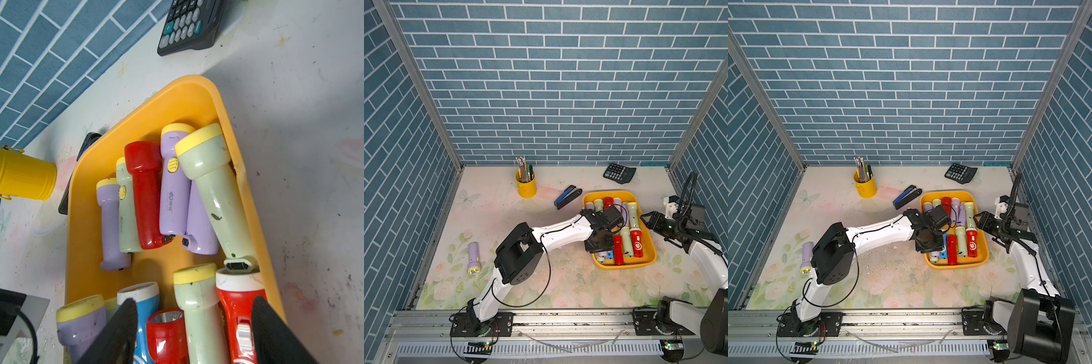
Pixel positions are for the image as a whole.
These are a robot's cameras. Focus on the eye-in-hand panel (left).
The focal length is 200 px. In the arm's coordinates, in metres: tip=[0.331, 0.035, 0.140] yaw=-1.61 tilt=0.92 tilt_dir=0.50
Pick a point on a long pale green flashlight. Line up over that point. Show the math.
Long pale green flashlight: at (219, 195)
Spot straight below the gripper: (249, 284)
Offset right in the picture ≈ -0.016 m
Offset up in the picture ≈ 0.067 m
Picture right, in the arm's axes = (cos(yaw), sin(yaw)) = (cos(-1.61), sin(-1.61)) = (-0.039, -0.999)
Picture up, in the arm's axes = (-sin(yaw), cos(yaw)) = (0.999, -0.039)
Move = offset right * picture right + offset up * picture up = -0.016 * (-0.039, -0.999) + 0.067 * (0.999, -0.039) = (0.068, 0.013) m
Goal = tip + move = (0.331, 0.035) + (0.068, 0.013) = (0.399, 0.048) m
Distance to move = sqrt(0.068^2 + 0.013^2) = 0.069 m
Lined up before the move (within 0.02 m)? 0.069 >= 0.02, so no
